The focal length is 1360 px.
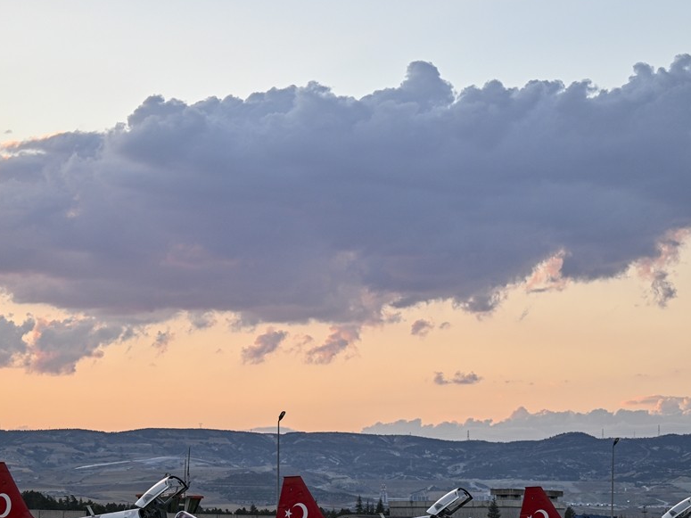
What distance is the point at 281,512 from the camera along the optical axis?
1977 inches

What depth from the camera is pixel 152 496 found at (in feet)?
145

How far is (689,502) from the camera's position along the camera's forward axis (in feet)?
186

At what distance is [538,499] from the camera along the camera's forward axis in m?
55.4

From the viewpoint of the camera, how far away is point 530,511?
54851 mm

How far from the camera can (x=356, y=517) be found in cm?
6445

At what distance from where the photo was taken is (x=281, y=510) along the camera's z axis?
50341 millimetres

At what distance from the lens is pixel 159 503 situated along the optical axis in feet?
146

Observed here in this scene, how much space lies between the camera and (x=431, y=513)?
5169 cm
